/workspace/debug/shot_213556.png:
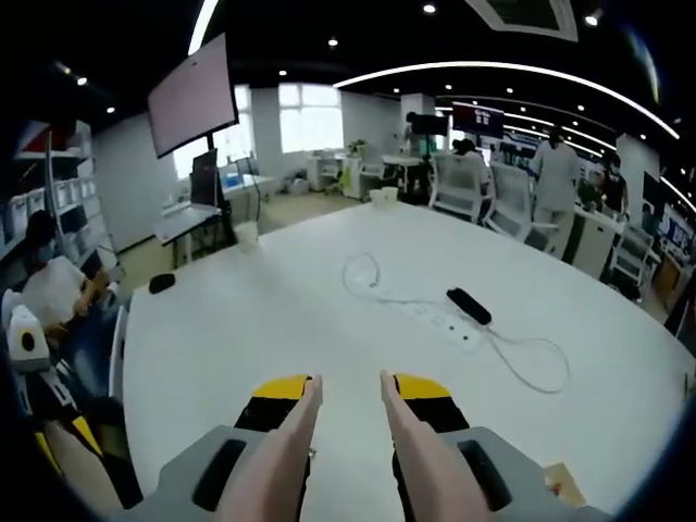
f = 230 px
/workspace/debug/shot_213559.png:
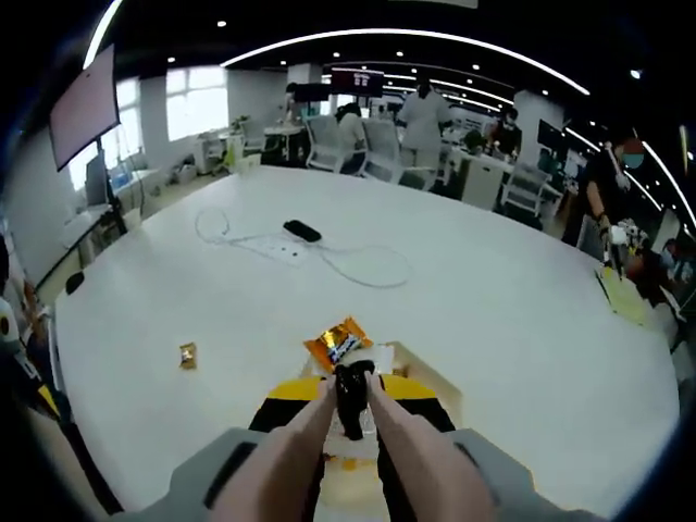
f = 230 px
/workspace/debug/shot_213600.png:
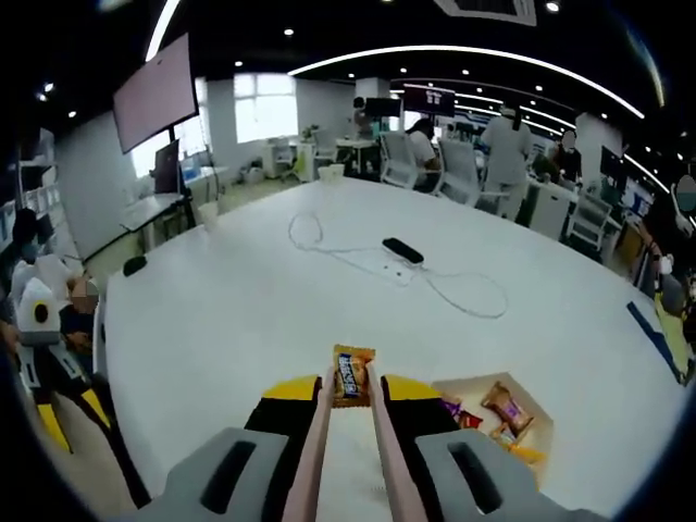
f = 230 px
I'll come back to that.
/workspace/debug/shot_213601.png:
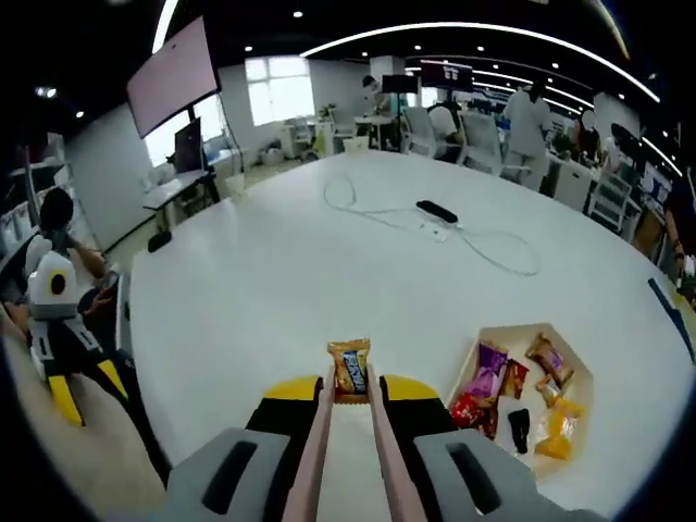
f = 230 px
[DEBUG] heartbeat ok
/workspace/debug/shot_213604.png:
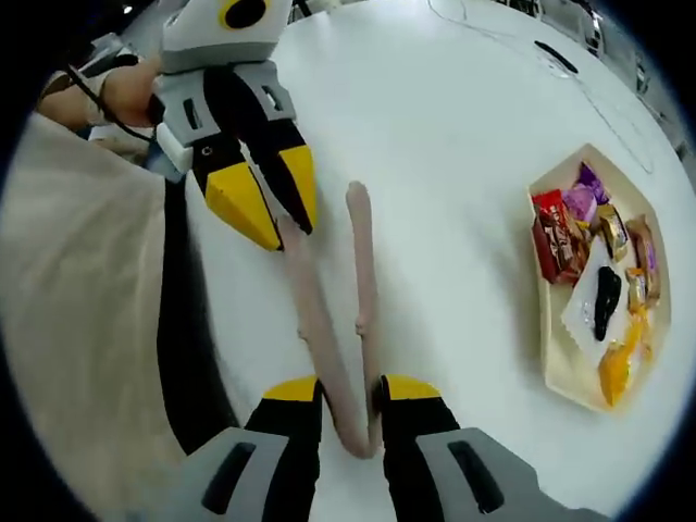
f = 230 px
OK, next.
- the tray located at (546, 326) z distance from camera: 8.8 cm.
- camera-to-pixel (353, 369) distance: 14.0 cm.
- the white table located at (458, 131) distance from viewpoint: 15.8 cm.
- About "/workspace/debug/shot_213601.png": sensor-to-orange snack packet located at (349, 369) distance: 12.8 cm.
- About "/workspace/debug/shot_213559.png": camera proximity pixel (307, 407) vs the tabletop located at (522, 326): Pixel (307, 407).
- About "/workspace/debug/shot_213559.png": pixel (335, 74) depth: 192.5 cm.
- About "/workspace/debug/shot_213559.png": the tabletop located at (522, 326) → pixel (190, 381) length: 56.6 cm.
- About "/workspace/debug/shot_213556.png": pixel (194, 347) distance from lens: 35.1 cm.
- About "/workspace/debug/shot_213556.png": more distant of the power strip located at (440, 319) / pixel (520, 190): Pixel (520, 190).
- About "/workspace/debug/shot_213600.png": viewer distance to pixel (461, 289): 42.0 cm.
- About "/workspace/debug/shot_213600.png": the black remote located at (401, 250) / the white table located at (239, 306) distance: 36.1 cm.
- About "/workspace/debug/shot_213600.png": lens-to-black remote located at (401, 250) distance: 51.2 cm.
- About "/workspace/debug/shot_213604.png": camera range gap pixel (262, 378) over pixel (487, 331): 3.2 cm.
